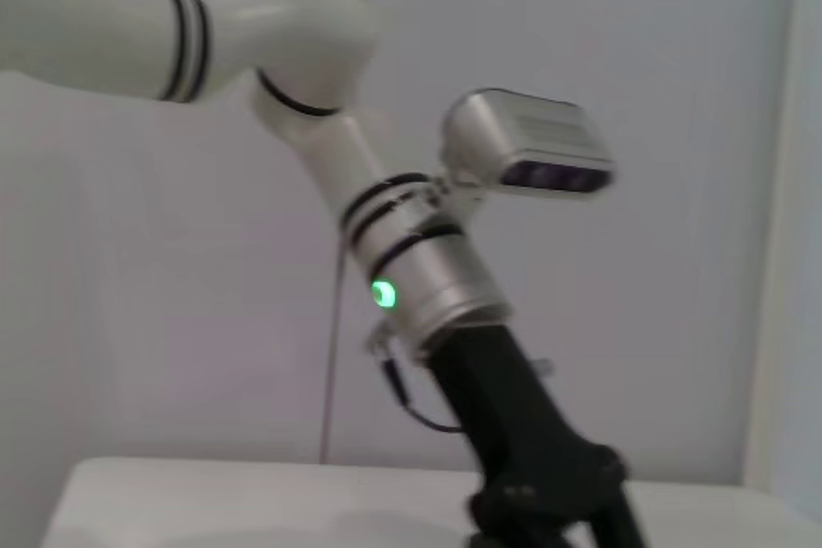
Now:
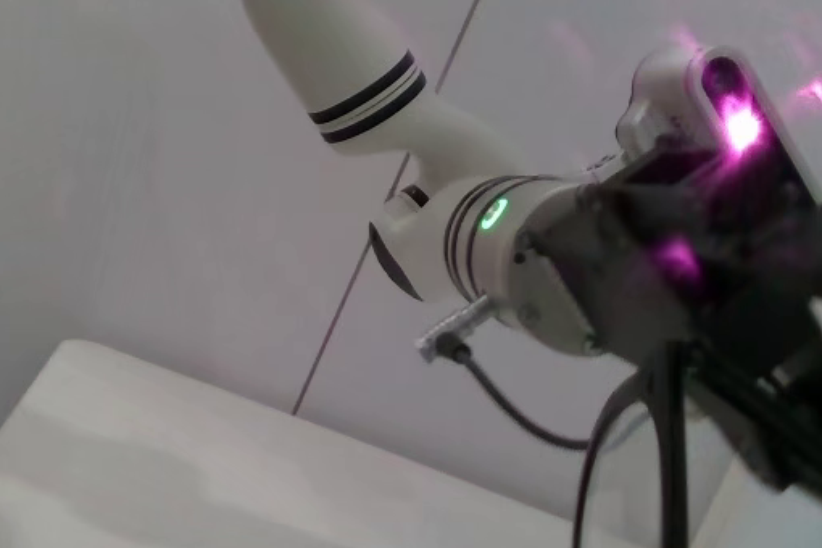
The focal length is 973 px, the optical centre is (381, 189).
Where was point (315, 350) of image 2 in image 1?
[324, 394]
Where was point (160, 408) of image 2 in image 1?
[186, 498]
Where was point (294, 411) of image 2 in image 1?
[322, 460]
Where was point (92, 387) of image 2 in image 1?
[114, 499]
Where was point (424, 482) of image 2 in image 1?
[467, 487]
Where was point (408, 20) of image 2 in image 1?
hidden
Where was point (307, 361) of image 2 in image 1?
[320, 407]
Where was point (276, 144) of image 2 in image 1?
[224, 209]
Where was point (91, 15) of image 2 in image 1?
[7, 144]
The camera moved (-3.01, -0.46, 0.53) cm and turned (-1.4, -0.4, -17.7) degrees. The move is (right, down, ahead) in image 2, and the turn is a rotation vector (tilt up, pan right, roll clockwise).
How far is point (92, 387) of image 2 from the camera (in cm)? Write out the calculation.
Same point in image 1: (114, 499)
Lens distortion: small
With the camera's turn undone = (114, 499) rotated by (1.4, 0.4, 17.7) degrees = (46, 379)
Disparity in x = 46 - 92 = -46 px
Pixels from centre = 46 - 381 = -335 px
Depth = (focal length × move right - pixels from centre × move ahead) / disparity = (973 × (-3.01) - (-335) × 0.53) / (-46) = (-2928.73 - (-177.55)) / (-46) = -2751.18 / (-46) = 59.8 cm
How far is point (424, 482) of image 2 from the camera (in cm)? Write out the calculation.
Same point in image 1: (467, 487)
Lens distortion: small
With the camera's turn undone = (467, 487) rotated by (1.4, 0.4, 17.7) degrees = (383, 475)
Disparity in x = 383 - 424 = -41 px
Pixels from centre = 383 - 381 = 2 px
Depth = (focal length × move right - pixels from centre × move ahead) / disparity = (973 × (-3.01) - 2 × 0.53) / (-41) = (-2928.73 - 1.06) / (-41) = -2929.79 / (-41) = 71.5 cm
